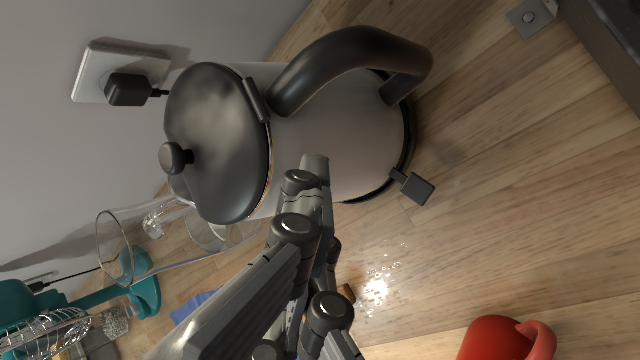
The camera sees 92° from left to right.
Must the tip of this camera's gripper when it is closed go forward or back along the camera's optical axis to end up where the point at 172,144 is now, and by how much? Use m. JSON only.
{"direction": "forward", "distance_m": 0.058}

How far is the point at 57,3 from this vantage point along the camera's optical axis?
255 millimetres

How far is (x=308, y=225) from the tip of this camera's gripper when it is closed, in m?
0.067

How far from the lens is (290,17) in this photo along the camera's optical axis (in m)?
0.412

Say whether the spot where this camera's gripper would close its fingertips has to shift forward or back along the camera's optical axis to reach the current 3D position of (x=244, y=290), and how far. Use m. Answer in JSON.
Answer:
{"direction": "back", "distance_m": 0.090}

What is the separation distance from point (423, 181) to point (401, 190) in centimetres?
2.6

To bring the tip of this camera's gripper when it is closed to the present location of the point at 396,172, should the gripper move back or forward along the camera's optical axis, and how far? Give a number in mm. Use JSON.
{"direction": "forward", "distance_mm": 178}

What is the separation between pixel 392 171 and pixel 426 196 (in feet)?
0.143

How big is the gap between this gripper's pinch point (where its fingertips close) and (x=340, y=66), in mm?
95

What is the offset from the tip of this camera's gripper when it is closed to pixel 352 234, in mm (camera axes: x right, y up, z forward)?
(53, -49, 276)

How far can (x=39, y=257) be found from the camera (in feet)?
2.401

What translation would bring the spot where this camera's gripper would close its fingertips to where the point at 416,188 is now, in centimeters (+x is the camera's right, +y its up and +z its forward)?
(10.8, 1.8, 16.8)

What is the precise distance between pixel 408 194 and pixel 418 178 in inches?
0.81

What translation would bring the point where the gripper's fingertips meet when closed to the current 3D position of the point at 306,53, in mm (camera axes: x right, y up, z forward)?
(1, 98, 21)

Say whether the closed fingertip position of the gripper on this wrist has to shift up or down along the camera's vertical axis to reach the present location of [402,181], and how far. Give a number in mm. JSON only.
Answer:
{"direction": "up", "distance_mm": 25}

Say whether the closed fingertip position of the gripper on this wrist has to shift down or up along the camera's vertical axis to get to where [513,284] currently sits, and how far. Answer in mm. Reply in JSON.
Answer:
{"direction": "down", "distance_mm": 82}

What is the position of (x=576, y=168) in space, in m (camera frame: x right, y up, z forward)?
(0.229, 0.010, 0.276)

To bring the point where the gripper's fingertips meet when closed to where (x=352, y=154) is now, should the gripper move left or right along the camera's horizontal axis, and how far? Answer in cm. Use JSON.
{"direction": "right", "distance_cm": 3.6}

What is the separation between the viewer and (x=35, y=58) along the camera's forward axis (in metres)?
0.288

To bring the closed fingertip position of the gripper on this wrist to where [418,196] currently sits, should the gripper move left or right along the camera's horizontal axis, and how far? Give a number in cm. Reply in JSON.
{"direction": "right", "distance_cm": 11.0}
